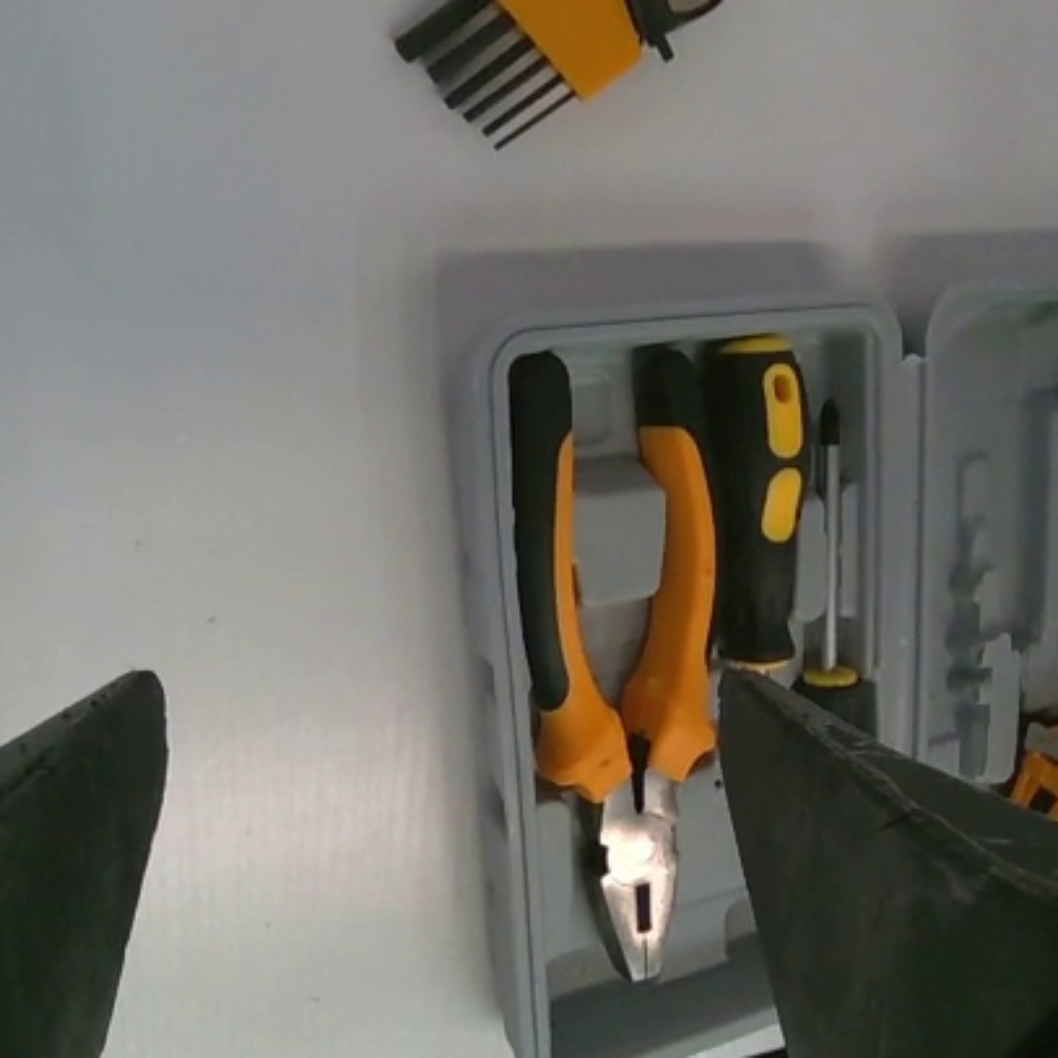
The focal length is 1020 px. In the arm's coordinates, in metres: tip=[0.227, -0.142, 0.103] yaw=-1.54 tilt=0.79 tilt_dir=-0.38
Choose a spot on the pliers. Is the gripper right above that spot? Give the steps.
Pliers: at (677, 625)
Where the gripper would land: (291, 590)
Gap right in the picture ≈ 0.095 m
Gap up in the picture ≈ -0.014 m
Picture right, in the arm's axes = (cos(yaw), sin(yaw)) = (cos(-1.54), sin(-1.54)) = (0.031, -1.000)
Picture up, in the arm's axes = (-sin(yaw), cos(yaw)) = (1.000, 0.031)
Move = gap right × picture right + gap up × picture up = 0.095 × (0.031, -1.000) + (-0.014) × (1.000, 0.031) = (-0.011, -0.095) m
New position = tip + move = (0.227, -0.142) + (-0.011, -0.095) = (0.216, -0.237) m
Length of the move = √((-0.011)² + (-0.095)²) = 0.096 m
Lined up (within 0.02 m)? 0.096 ≥ 0.02, so no
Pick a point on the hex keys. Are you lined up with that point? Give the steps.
Hex keys: at (557, 14)
Where the gripper would land: (291, 590)
Gap right in the picture ≈ 0.059 m
Gap up in the picture ≈ 0.126 m
Picture right, in the arm's axes = (cos(yaw), sin(yaw)) = (cos(-1.54), sin(-1.54)) = (0.031, -1.000)
Picture up, in the arm's axes = (-sin(yaw), cos(yaw)) = (1.000, 0.031)
Move = gap right × picture right + gap up × picture up = 0.059 × (0.031, -1.000) + 0.126 × (1.000, 0.031) = (0.128, -0.055) m
New position = tip + move = (0.227, -0.142) + (0.128, -0.055) = (0.355, -0.197) m
Length of the move = √(0.128² + (-0.055)²) = 0.139 m
Lined up (within 0.02 m)? 0.139 ≥ 0.02, so no
